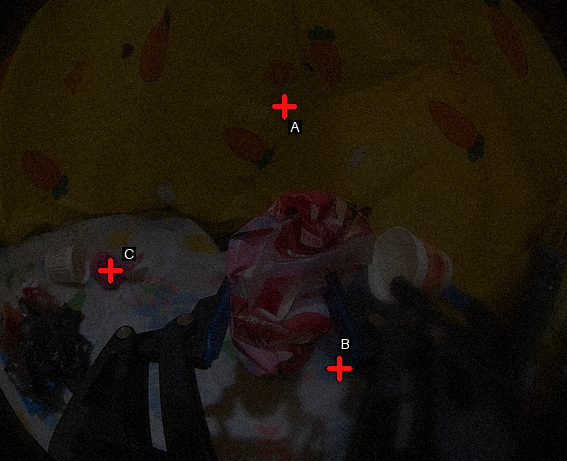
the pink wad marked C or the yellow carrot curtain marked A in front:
the pink wad
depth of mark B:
9.4 inches
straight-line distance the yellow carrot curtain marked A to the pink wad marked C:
22.0 inches
